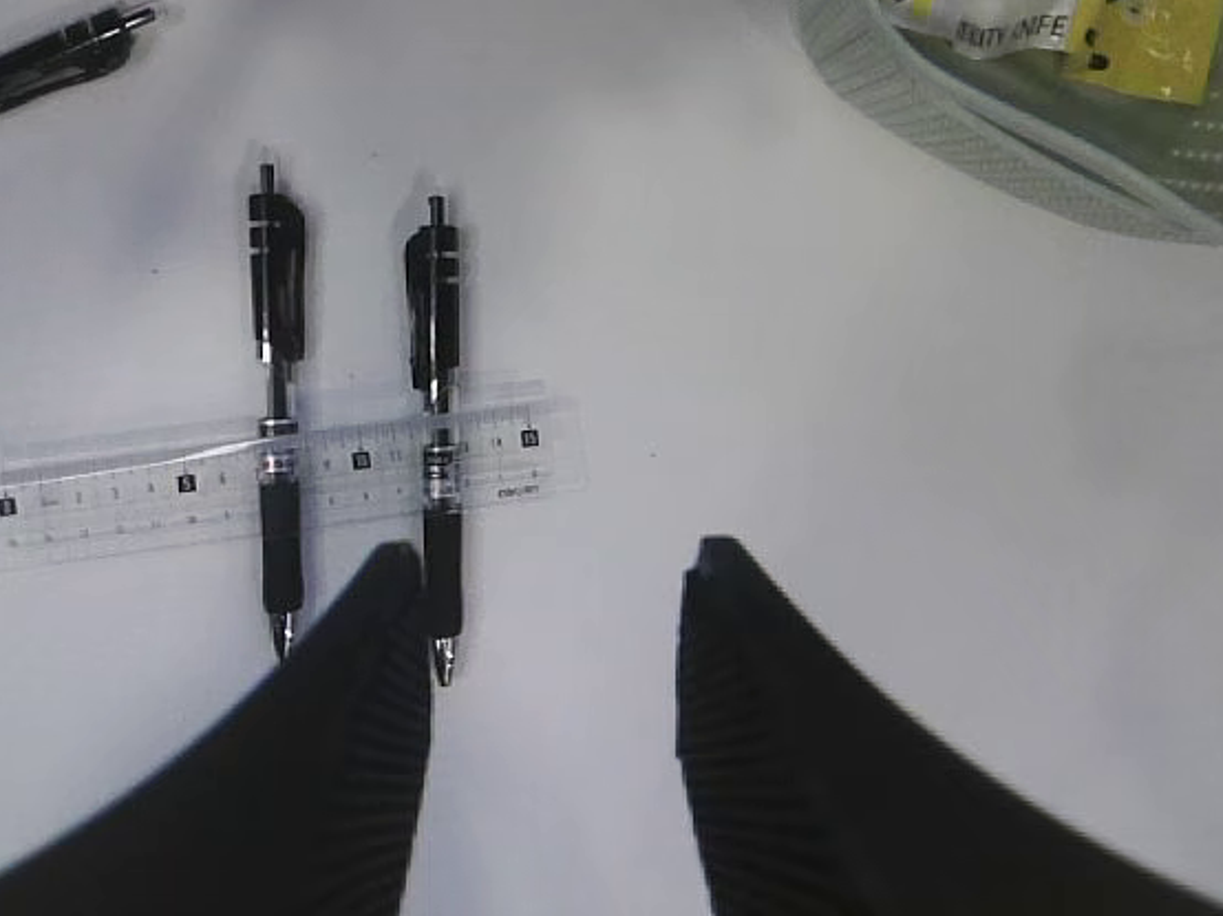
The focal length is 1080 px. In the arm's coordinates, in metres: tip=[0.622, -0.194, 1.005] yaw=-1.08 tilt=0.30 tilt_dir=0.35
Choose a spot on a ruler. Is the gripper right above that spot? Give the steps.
Ruler: at (78, 502)
Spot straight below the gripper: (507, 335)
Error right in the picture ≈ -0.126 m
Error up in the picture ≈ -0.046 m
Picture right, in the arm's axes = (cos(yaw), sin(yaw)) = (cos(-1.08), sin(-1.08)) = (0.471, -0.882)
Picture up, in the arm's axes = (-sin(yaw), cos(yaw)) = (0.882, 0.471)
Move = error right × picture right + error up × picture up = -0.126 × (0.471, -0.882) + (-0.046) × (0.882, 0.471) = (-0.100, 0.089) m
Goal = tip + move = (0.622, -0.194) + (-0.100, 0.089) = (0.522, -0.105) m
Distance to move = √((-0.100)² + 0.089²) = 0.134 m
Lined up (within 0.02 m)? 0.134 ≥ 0.02, so no
